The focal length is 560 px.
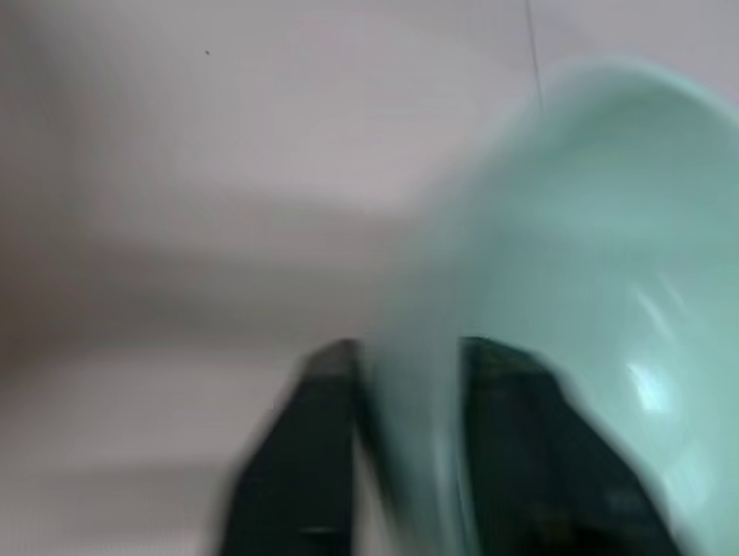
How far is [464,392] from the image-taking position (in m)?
0.07

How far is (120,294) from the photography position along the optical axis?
119mm

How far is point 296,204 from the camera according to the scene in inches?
5.84

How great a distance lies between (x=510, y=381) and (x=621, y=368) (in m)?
0.09

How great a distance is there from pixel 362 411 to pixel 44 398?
7.2 centimetres

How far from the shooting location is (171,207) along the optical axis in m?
0.13

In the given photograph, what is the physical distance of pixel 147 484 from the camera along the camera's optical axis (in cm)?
10.8

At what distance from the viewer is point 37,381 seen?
10.7 cm

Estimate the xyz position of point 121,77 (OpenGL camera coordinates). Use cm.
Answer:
(-5.9, 4.8, -13.3)

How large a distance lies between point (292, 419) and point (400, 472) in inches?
0.60

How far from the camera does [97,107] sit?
5.02 inches

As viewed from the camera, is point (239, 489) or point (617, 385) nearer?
point (239, 489)

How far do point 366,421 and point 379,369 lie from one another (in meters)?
0.01

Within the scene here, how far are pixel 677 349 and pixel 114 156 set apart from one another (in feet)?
0.49

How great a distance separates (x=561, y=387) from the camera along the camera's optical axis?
7.6 centimetres

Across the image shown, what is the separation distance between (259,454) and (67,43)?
111mm

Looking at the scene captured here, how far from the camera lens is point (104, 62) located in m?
0.13

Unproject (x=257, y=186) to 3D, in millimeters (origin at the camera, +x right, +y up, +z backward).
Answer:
(-29, 23, -144)

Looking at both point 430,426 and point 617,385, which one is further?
point 617,385

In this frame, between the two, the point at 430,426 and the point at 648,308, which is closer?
the point at 430,426

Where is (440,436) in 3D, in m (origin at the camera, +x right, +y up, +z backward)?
(0.009, -0.021, -0.073)
